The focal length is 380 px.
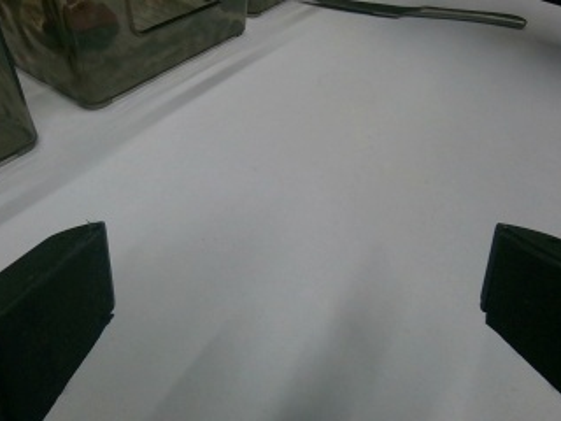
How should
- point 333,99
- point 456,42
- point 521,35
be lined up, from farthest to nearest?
point 521,35, point 456,42, point 333,99

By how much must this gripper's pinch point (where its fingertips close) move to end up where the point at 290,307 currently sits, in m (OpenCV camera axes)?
(-0.001, 0.031, 0.036)

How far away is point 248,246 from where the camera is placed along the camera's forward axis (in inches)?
6.52

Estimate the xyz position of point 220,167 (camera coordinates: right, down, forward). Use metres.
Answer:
(-0.031, -0.022, 0.196)

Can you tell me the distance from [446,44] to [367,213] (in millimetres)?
237

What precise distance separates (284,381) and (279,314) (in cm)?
2.5

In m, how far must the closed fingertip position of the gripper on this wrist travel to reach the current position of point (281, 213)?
0.068

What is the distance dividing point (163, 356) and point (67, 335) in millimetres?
65

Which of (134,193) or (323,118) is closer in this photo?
(134,193)

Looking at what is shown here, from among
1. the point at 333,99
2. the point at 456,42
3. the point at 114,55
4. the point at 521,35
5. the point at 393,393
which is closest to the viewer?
the point at 393,393

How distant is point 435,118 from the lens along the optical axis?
10.22 inches

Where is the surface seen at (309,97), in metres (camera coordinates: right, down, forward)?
(0.019, -0.075, 0.254)

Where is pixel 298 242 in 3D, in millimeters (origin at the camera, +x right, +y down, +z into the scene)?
(8, 15, 172)

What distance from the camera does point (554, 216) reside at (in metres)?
0.211

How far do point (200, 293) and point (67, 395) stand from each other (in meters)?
0.054

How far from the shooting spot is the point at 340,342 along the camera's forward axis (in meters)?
0.143

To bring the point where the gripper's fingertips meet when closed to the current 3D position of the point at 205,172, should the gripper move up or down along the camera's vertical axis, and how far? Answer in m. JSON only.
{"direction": "up", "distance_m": 0.027}

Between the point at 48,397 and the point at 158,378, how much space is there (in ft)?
0.211

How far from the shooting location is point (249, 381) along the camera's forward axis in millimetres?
128

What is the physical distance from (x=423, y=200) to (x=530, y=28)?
1.045ft

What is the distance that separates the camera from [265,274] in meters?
0.158

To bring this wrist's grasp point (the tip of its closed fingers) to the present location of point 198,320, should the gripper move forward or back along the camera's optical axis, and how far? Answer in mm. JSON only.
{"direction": "forward", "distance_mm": 26}

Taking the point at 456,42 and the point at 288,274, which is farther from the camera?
the point at 456,42

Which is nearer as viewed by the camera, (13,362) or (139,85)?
(13,362)

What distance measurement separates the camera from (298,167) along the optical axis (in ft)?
0.674

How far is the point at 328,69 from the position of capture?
283mm

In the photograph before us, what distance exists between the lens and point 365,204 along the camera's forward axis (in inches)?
7.68
